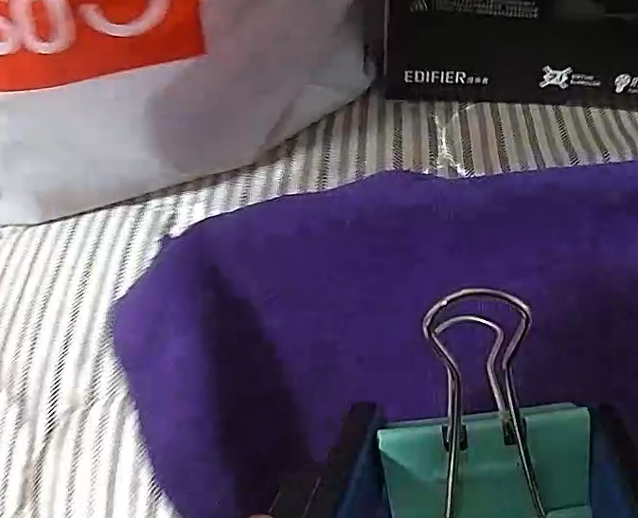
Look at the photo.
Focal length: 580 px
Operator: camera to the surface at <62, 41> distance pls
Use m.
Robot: 0.157 m.
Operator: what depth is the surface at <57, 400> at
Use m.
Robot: 0.198 m.
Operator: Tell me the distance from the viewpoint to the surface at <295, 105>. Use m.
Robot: 0.244 m.
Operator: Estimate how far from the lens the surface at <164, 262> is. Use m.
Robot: 0.180 m.
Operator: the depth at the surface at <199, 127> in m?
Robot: 0.212 m.
